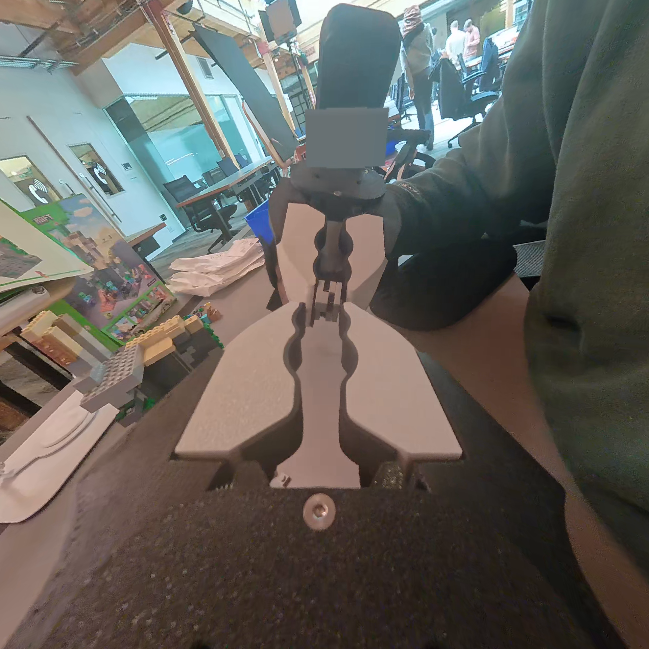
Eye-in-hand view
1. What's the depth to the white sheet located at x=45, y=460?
About 35.0 cm
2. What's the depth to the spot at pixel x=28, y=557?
About 25.2 cm
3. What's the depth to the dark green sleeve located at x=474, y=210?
About 32.3 cm
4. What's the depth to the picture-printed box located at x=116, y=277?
About 55.6 cm
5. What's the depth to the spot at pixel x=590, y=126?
About 17.3 cm
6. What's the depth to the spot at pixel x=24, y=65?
About 375.5 cm
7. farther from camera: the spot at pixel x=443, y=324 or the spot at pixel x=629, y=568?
The spot at pixel x=443, y=324
